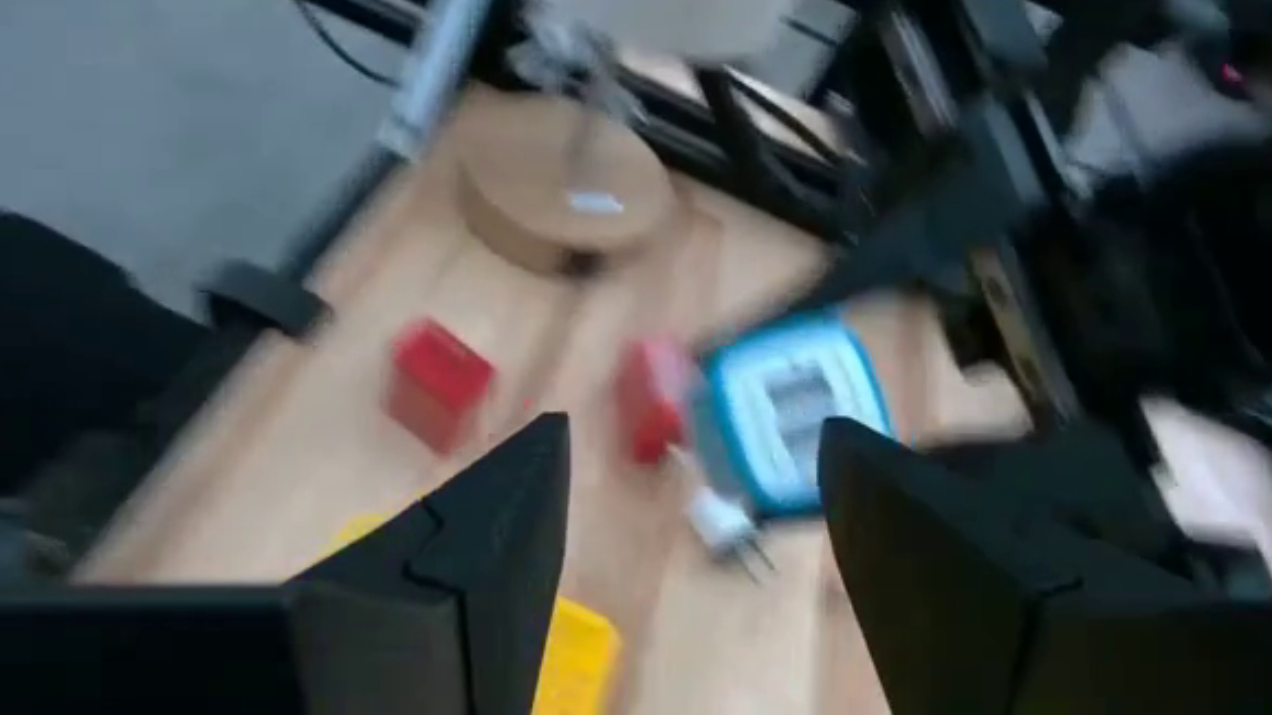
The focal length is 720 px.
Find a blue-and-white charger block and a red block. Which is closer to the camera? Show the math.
Blue-and-white charger block: at (788, 377), depth: about 14.4 cm
Red block: at (441, 372), depth: about 32.8 cm
Compare the depths: 14.4 < 32.8
Closer: blue-and-white charger block
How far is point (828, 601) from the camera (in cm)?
38.6
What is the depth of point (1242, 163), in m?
0.156
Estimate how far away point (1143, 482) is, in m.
0.147
